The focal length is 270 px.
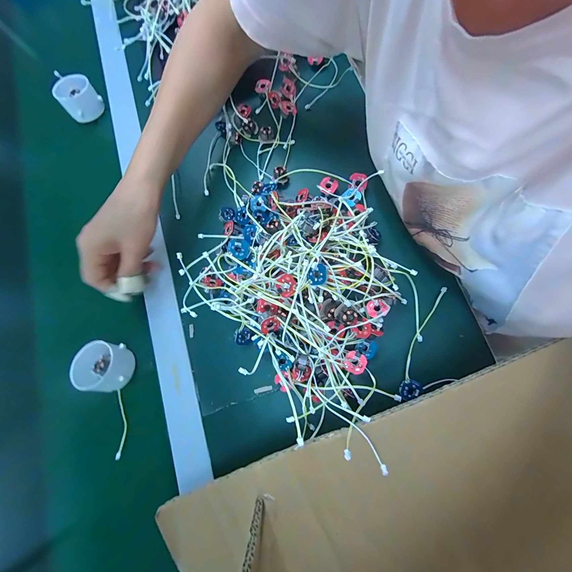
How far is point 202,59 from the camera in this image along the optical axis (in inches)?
10.29

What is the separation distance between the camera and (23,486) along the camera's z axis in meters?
0.335

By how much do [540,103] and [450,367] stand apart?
0.704 feet

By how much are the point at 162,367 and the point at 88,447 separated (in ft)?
0.652

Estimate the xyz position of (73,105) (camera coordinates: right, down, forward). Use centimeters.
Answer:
(-30.1, -25.5, 38.0)

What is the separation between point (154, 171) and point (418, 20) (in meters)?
0.228

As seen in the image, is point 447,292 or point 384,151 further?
point 447,292

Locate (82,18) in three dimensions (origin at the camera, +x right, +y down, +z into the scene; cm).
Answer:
(-63.5, -83.2, 83.7)

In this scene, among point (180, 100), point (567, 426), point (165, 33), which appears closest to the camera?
point (567, 426)

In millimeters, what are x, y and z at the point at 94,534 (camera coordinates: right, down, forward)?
(-253, 329, 356)

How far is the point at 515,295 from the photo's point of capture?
0.175 metres

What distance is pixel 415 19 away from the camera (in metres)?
0.157

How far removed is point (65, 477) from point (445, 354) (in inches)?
19.46

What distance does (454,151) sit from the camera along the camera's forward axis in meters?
0.153

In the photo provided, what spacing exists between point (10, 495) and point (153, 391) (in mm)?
183

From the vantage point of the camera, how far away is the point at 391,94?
0.195 m

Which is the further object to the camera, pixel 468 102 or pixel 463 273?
pixel 463 273

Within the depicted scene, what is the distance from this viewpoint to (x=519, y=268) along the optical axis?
0.165 m

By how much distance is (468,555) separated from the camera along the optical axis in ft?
0.607

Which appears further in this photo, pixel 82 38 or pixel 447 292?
pixel 82 38

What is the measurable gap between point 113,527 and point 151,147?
482mm

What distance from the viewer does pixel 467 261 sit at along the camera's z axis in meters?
0.190

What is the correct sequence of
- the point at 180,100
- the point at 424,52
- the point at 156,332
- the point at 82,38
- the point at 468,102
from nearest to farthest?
the point at 468,102, the point at 424,52, the point at 180,100, the point at 156,332, the point at 82,38
